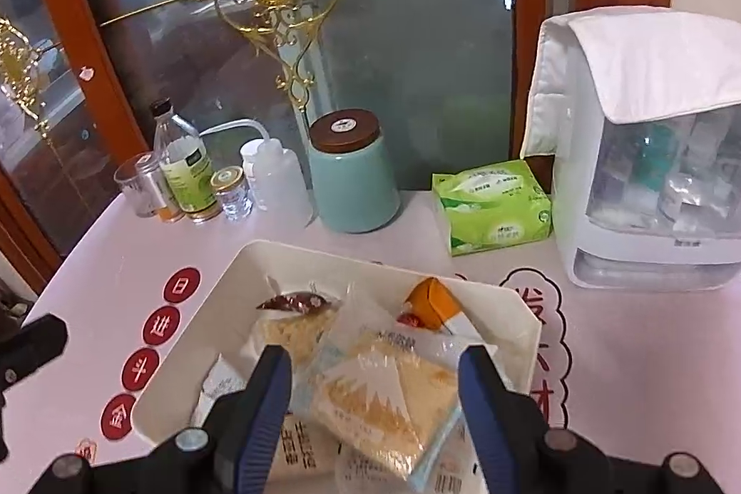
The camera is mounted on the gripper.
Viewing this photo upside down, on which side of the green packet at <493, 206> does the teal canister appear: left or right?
right
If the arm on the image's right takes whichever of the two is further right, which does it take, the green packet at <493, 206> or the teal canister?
the green packet
